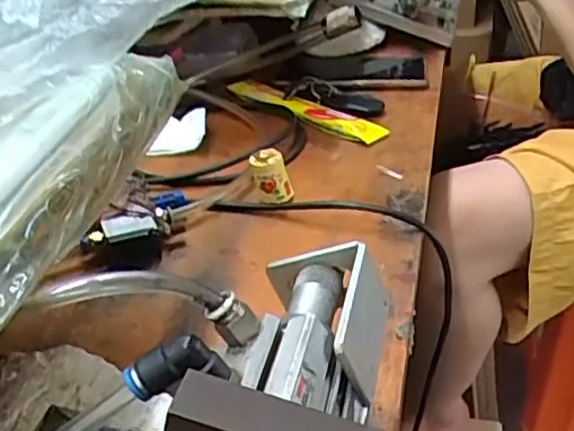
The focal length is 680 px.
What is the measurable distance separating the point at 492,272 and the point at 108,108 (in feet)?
1.73

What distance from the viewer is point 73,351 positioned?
0.34 meters

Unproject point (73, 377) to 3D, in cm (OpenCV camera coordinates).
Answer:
(-10.0, 7.6, 32.8)

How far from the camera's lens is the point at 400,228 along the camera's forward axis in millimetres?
495

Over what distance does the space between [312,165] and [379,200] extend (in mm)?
82

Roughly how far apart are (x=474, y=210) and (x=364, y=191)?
0.20 m

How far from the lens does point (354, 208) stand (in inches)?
19.68

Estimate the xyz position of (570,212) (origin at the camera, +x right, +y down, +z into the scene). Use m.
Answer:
(0.305, -0.003, 0.720)

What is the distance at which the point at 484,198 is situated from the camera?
0.72 meters

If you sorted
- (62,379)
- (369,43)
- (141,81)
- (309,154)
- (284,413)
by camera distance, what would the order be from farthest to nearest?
1. (369,43)
2. (309,154)
3. (141,81)
4. (62,379)
5. (284,413)

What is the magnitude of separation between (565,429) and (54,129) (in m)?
1.05

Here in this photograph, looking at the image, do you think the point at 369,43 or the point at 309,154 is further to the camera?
the point at 369,43

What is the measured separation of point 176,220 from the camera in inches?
20.09

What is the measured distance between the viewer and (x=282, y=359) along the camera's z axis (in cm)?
25.7

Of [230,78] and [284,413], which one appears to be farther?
[230,78]

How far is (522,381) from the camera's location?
1343mm

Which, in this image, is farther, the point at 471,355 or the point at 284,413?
the point at 471,355

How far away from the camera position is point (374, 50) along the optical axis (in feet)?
2.69

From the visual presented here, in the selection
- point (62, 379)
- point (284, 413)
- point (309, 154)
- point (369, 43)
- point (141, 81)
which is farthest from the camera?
point (369, 43)

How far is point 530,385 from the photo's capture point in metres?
1.35

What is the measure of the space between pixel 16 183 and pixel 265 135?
0.38m

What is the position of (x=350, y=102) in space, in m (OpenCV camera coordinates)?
(0.065, -0.117, 0.699)

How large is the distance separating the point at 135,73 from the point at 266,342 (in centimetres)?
18.4
